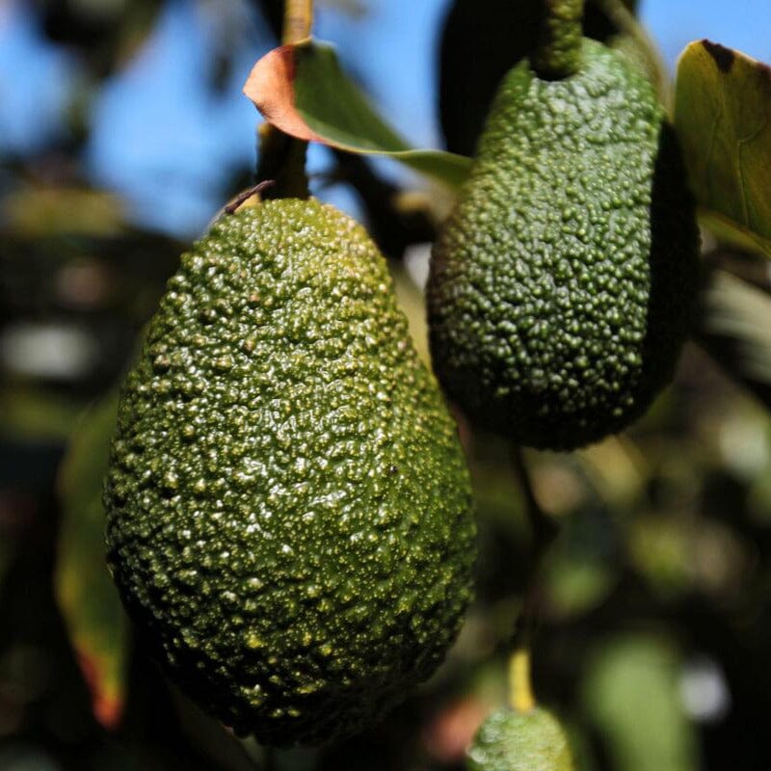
> Which is the more distant of the fruit stem at (520, 681) and the large green avocado at (290, 481)?
fruit stem
> How long is the large green avocado at (290, 481) at its longest point, in centimeters? Leave out the unit.
10.4
> Looking at this photo, what's the depth of the blurred leaf at (89, 566), in centimeters? Leave out the unit.
36.9
